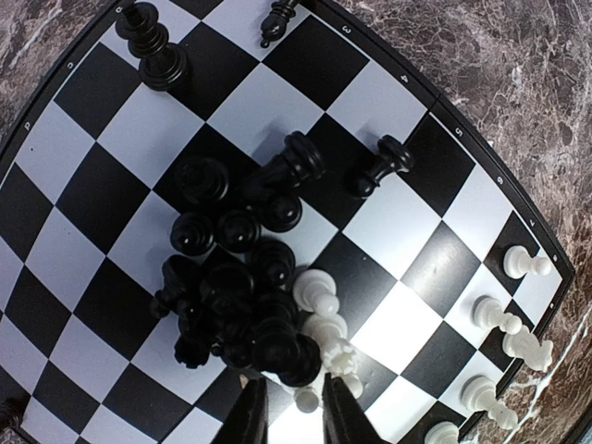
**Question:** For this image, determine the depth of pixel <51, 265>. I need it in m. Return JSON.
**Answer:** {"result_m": 0.106}

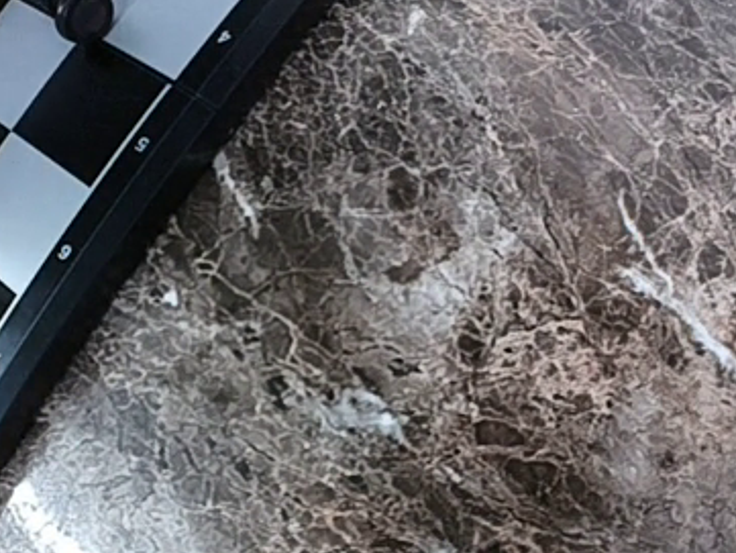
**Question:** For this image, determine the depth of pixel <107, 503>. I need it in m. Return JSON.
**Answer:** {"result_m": 0.158}

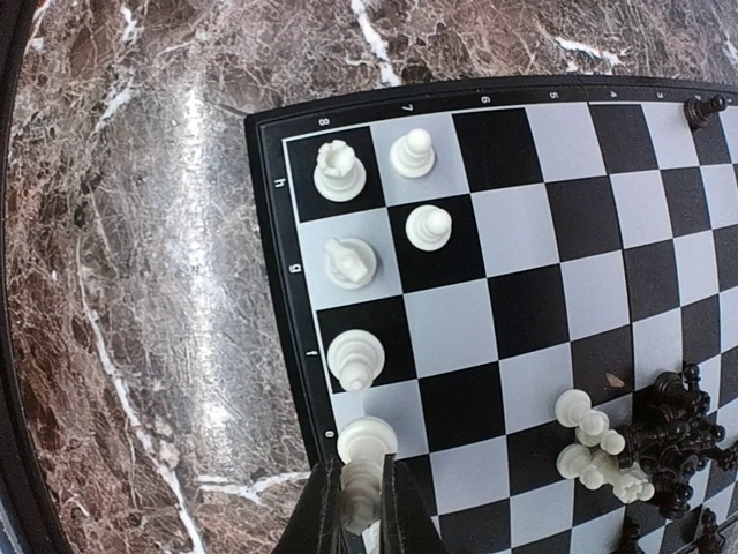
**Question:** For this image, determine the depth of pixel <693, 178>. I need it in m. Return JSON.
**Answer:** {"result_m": 0.138}

